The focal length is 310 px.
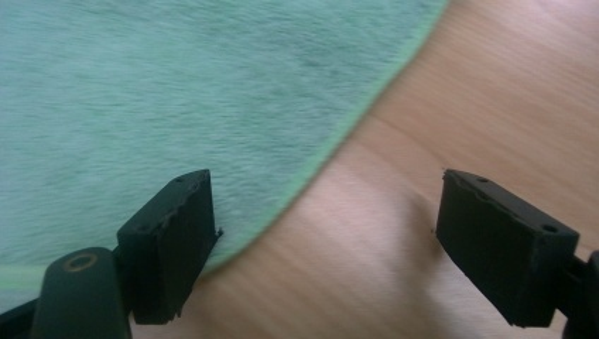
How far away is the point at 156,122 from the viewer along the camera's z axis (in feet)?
0.35

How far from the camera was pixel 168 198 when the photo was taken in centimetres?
7.5

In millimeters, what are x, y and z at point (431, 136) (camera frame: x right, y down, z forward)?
(52, -13, 120)

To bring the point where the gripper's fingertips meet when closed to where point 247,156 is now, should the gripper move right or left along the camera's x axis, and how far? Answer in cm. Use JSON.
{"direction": "left", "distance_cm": 2.8}

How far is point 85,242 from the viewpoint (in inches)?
3.63

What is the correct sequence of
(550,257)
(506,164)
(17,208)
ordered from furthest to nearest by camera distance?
(506,164) → (17,208) → (550,257)

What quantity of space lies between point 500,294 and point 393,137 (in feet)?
0.22

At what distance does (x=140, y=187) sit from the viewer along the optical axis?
0.10 m

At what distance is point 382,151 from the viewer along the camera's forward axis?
0.12 meters

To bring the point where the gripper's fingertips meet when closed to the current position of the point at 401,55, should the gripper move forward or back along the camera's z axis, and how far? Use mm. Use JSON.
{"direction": "forward", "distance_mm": 21}

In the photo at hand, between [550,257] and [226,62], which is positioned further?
[226,62]

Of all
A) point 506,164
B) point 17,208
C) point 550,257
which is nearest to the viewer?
point 550,257

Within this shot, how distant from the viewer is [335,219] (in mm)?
109

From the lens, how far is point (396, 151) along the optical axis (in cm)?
11.8

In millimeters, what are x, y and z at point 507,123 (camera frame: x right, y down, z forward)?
(83, -18, 122)

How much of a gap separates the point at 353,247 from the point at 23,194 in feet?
0.35

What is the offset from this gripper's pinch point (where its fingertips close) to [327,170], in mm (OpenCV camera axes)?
(2, -6, 3)

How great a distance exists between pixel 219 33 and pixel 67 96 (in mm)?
65

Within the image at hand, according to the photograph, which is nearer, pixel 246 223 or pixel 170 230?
pixel 170 230

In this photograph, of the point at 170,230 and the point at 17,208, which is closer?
the point at 170,230

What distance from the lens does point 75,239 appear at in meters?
0.09

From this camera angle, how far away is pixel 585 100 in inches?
4.92

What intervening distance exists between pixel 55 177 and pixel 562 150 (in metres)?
0.18

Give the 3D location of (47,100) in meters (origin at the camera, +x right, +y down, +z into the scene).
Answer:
(-0.092, -0.025, 0.111)

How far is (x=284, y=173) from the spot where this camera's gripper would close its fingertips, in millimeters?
15

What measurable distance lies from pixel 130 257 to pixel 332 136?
0.265ft

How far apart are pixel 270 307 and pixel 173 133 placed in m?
0.07
